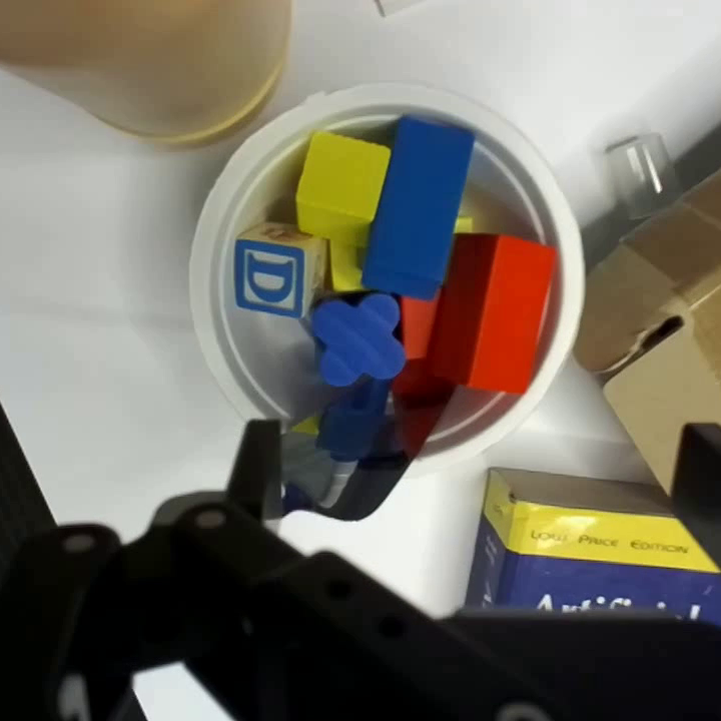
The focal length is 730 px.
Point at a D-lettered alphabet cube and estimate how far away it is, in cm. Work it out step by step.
Position in the image: (278, 253)
Edges: (234, 260), (323, 278)
Span in pixels = sqrt((323 - 234)^2 + (278 - 260)^2) = 91 px
True span ≈ 3.6 cm
Distance = focal length * true span / span in pixels = 730 * 3.6 / 91 = 28.9 cm
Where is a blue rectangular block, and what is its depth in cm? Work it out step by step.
Position in the image: (408, 253)
Edges: (399, 293), (436, 124)
Span in pixels = sqrt((436 - 399)^2 + (293 - 124)^2) = 173 px
True span ≈ 6.3 cm
Distance = focal length * true span / span in pixels = 730 * 6.3 / 173 = 26.6 cm
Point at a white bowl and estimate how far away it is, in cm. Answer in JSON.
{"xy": [256, 343], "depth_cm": 30.3}
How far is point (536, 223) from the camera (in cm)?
28.6
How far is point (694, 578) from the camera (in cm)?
33.8
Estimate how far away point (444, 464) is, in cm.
29.4
